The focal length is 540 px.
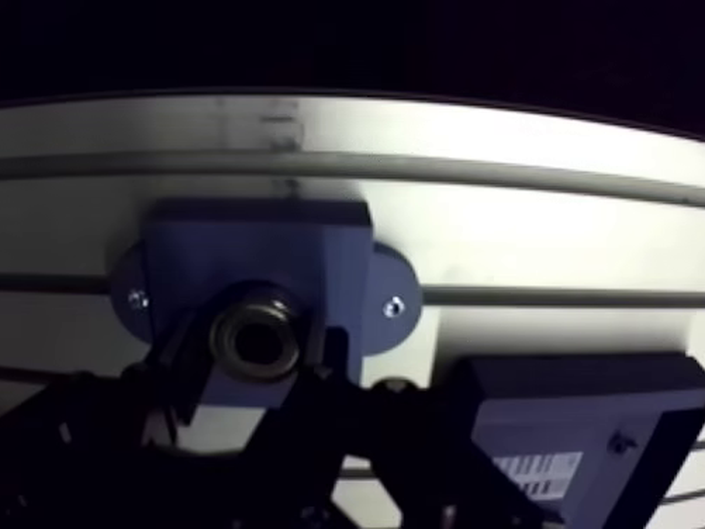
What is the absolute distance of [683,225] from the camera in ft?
0.659

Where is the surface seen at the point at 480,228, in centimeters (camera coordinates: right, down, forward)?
(4.8, -1.4, 19.8)

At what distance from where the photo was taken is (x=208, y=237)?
0.168 metres

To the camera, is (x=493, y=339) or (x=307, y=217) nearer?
(x=307, y=217)

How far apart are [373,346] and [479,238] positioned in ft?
0.188

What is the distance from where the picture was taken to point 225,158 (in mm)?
186

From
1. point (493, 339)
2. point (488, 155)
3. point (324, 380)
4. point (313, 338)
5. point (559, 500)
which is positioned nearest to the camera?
point (324, 380)

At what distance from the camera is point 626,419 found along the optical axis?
0.781 ft

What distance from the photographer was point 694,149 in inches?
7.36

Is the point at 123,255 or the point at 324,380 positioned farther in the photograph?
the point at 123,255

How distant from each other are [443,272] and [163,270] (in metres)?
0.103

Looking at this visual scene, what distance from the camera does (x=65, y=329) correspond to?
0.208m

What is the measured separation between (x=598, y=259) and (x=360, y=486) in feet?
0.509

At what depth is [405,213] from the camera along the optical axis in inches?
7.66

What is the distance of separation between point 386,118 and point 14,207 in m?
0.148

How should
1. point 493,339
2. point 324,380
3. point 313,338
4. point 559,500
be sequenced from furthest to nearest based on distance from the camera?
point 559,500
point 493,339
point 313,338
point 324,380

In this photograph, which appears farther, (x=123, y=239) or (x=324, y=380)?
(x=123, y=239)

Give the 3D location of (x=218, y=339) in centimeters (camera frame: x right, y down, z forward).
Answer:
(-4.4, 2.5, 17.2)

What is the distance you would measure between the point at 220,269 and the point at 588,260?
0.143m

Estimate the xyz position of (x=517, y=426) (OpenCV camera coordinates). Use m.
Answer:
(0.076, 0.075, 0.233)

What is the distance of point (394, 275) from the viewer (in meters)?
0.195

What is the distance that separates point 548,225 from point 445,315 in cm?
5.4

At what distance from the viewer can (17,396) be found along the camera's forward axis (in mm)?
224
